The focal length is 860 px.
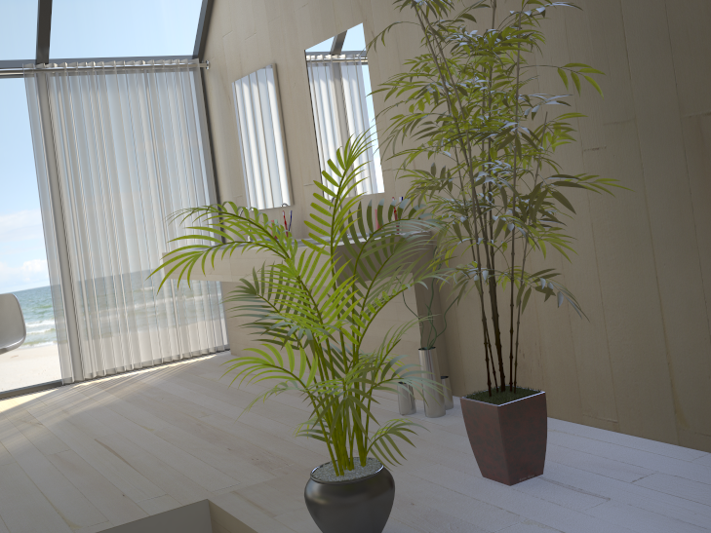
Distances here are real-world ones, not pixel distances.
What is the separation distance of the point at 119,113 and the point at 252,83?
3.27ft

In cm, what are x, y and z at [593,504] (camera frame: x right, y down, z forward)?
(69, 68, 257)

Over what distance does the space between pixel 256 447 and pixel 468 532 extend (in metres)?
1.37

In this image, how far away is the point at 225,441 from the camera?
150 inches

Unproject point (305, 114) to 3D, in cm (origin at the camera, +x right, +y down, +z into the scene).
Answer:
(-29, -88, 492)

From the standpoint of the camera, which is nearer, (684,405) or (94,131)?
(684,405)

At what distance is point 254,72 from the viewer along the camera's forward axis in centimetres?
538

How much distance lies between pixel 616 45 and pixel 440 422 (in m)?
1.68

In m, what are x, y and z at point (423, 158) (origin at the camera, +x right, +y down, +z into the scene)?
(0.32, -0.50, 3.98)

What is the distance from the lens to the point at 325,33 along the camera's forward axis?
459cm

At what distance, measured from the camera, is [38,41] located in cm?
548

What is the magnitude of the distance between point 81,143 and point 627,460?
4.13 metres

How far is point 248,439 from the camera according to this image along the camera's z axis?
12.4 feet

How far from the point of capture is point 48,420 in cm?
472

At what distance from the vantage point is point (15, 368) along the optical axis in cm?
1515

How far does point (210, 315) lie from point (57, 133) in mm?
1602

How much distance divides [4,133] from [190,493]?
527 inches

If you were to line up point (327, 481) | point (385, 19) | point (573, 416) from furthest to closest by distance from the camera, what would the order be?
point (385, 19)
point (573, 416)
point (327, 481)

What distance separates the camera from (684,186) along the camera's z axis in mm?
2772

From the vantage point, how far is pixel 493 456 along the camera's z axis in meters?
2.83

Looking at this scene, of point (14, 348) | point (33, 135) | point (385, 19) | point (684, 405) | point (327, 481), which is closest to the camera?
point (327, 481)

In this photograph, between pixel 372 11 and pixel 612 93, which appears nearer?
pixel 612 93

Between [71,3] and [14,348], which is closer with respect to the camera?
[14,348]
